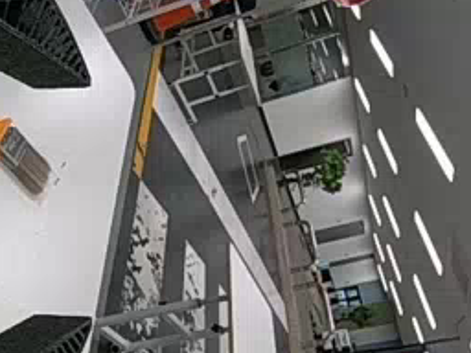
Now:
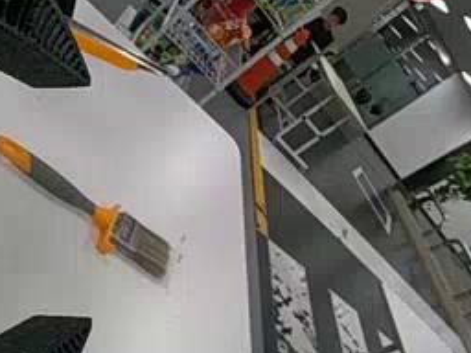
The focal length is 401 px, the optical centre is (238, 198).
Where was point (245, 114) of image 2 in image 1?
[149, 49]
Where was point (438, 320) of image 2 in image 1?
[271, 285]
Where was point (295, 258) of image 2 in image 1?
[161, 204]
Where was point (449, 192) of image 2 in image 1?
[313, 179]
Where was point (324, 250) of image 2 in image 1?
[191, 204]
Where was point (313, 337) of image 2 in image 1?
[159, 279]
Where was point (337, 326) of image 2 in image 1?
[184, 274]
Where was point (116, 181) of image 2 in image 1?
[10, 94]
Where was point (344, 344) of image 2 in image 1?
[186, 291]
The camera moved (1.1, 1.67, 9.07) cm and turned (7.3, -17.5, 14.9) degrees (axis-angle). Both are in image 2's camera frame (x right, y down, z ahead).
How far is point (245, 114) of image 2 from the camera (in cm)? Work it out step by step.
In image 1: (149, 49)
Lens distortion: small
Without the rotation = (149, 49) rotated by (-7.3, 17.5, -14.9) degrees = (246, 119)
Parallax in y = 119 - 114 = 5 px, too small to triangulate
Depth ~ 356.2 cm
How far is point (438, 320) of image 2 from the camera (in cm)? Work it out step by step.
In image 1: (271, 285)
Lens distortion: small
Without the rotation = (271, 285) rotated by (-7.3, 17.5, -14.9) degrees = (436, 320)
Parallax in x = 436 - 438 = -2 px, too small to triangulate
Depth ~ 552.5 cm
